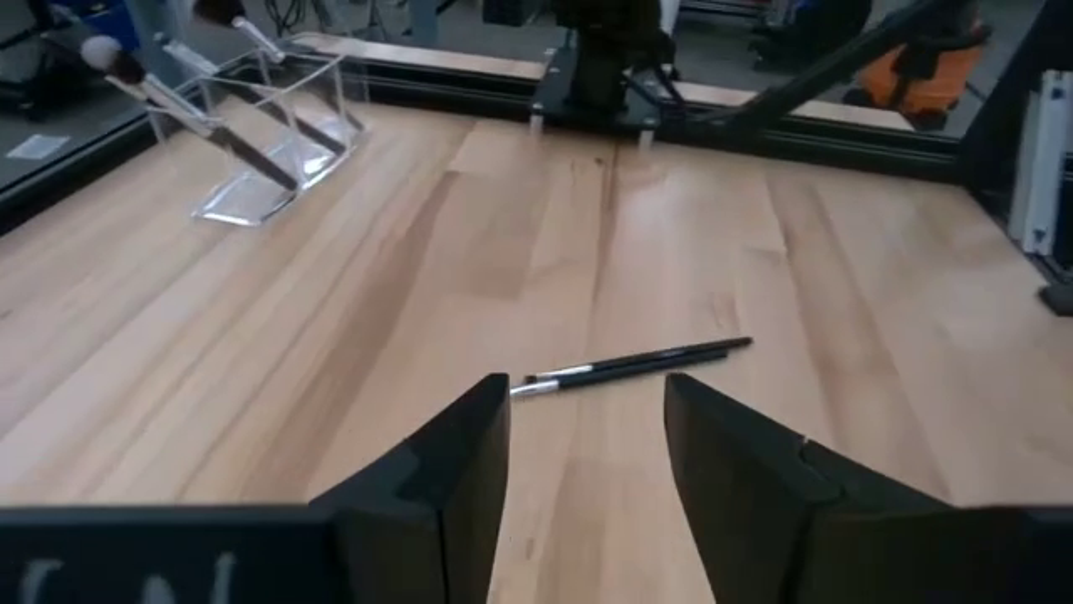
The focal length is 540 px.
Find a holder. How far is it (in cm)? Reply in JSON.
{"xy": [262, 158], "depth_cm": 38.0}
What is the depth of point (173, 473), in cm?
24.0
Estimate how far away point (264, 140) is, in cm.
46.4
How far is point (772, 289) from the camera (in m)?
0.375
